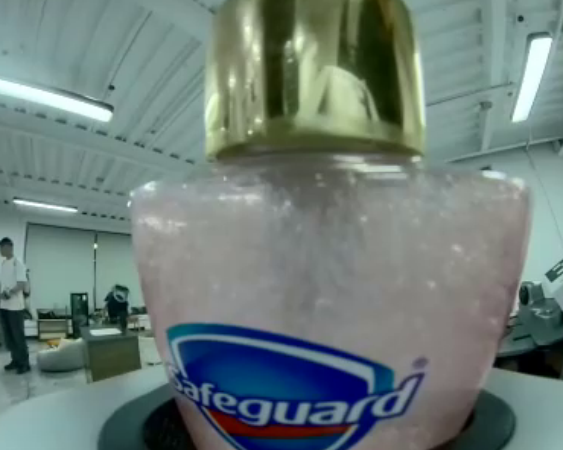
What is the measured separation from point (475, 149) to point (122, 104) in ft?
14.22

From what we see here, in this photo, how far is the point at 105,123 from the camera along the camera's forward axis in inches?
85.07

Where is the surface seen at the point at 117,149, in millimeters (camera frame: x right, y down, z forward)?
(-2020, -932, 2515)

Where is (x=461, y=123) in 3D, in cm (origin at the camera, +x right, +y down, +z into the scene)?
(224.0, -133.2, 227.7)

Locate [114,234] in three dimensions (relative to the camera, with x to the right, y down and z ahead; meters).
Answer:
(-4.101, 0.201, 5.106)

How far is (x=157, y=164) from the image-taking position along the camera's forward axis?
9.508ft

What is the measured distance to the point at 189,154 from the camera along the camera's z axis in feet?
9.88

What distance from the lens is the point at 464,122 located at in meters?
2.24

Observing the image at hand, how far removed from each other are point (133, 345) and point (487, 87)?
4.05 metres

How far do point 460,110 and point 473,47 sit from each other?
0.93 meters

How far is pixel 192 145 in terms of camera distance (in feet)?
9.21

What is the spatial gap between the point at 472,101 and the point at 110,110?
3.50 m

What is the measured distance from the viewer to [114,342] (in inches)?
67.72

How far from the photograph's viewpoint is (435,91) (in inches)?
72.89

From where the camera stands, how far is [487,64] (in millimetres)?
1293

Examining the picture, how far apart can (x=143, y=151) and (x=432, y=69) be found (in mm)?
3348

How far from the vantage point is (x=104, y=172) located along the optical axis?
10.354 ft
